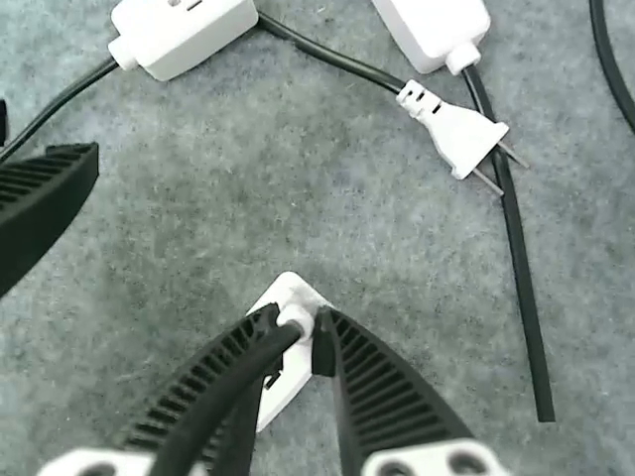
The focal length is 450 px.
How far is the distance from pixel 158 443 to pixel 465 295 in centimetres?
12.1

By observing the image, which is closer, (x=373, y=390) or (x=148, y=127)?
(x=373, y=390)

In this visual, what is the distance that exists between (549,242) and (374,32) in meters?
0.10

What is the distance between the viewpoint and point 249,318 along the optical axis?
11.8 centimetres

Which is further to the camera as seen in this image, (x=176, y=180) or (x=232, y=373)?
(x=176, y=180)

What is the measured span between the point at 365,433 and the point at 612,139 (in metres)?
0.15

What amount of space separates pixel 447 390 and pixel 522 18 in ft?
0.47

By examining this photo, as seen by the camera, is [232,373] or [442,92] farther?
[442,92]

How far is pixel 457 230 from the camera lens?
16.8 centimetres

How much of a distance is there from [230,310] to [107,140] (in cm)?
8.4

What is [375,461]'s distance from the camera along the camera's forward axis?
0.08 metres

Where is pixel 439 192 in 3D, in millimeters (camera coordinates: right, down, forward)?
(47, -15, 169)

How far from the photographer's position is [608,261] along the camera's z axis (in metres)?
0.16

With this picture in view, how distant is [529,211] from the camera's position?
16.7cm

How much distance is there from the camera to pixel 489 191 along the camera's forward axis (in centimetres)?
16.9

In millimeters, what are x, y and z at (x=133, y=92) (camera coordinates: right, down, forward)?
(-72, -56, 181)

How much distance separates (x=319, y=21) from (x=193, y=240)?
0.10 meters

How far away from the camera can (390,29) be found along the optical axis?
17.4cm

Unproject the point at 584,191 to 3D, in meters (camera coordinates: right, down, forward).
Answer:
(0.100, -0.015, 0.167)

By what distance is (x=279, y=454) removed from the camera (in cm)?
16.3

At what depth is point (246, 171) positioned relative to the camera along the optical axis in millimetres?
175
